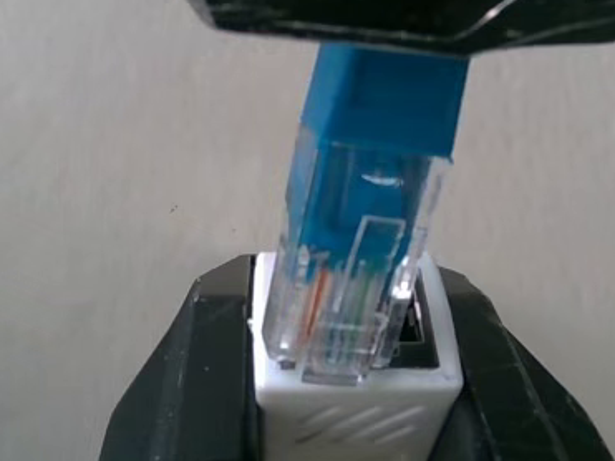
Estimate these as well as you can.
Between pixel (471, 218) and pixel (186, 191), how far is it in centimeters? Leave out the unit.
5.1
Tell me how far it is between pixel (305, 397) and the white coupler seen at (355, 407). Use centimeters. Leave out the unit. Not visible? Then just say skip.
0.5
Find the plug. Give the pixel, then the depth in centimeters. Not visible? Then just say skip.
(362, 269), 6.3 centimeters
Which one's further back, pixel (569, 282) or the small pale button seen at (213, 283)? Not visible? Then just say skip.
skip
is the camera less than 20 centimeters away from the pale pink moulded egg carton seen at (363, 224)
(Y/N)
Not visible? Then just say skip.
skip
